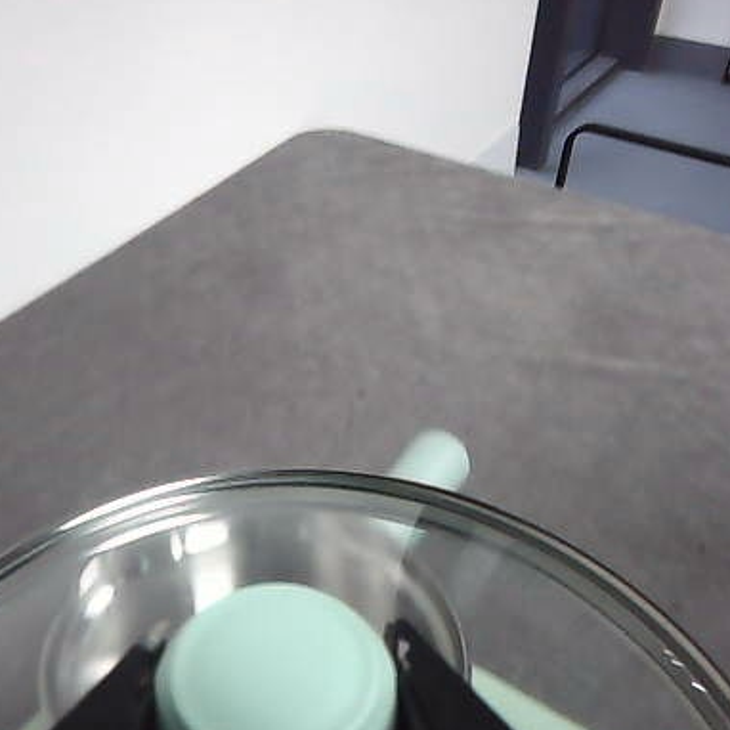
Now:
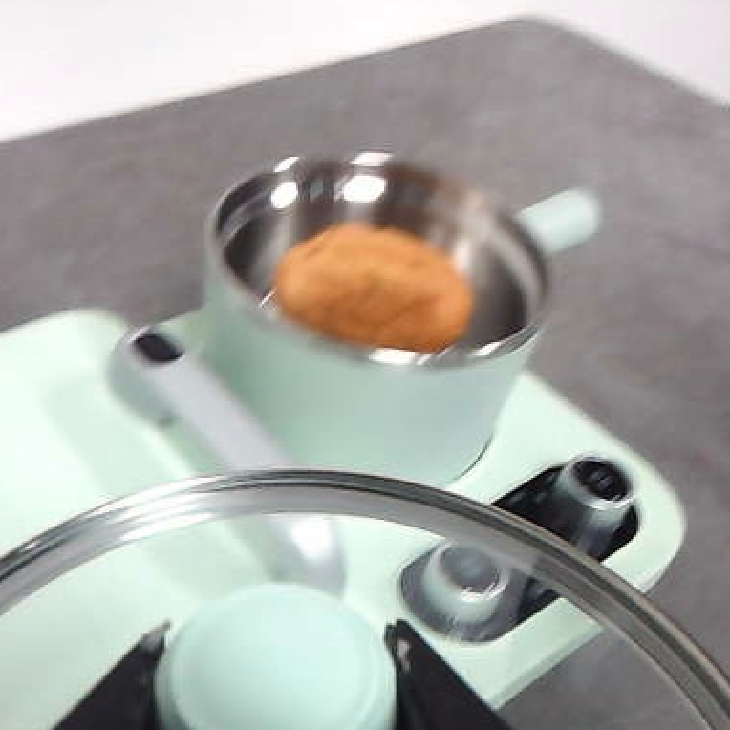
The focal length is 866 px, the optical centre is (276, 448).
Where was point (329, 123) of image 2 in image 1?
[140, 325]
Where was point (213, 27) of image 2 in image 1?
out of view
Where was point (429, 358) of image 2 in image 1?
out of view
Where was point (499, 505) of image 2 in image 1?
out of view
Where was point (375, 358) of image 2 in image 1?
out of view
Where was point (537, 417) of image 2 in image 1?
hidden
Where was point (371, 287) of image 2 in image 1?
hidden
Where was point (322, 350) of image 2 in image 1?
out of view
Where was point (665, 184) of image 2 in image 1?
[501, 297]
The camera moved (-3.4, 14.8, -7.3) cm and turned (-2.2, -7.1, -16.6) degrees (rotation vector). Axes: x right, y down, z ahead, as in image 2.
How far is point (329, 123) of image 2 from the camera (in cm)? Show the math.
Match in image 1: (140, 325)
Lens distortion: small
Corrected for the turn = (140, 325) rotated by (2.2, 7.1, 16.6) degrees = (292, 274)
Shift in y = 274 − 123 = 151 px
Pixels from centre = 274 − 448 = -174 px
Depth = (focal length × move down − pixels from centre × move ahead) ÷ shift = (866 × 14.8 − (-174) × (-7.3)) ÷ 151 = (12816.8 − 1270.2) ÷ 151 = 11546.6 ÷ 151 = 76.5 cm
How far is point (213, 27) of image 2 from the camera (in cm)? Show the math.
Match in image 1: out of view, so can't triangulate
Estimated depth ≈ 75.2 cm
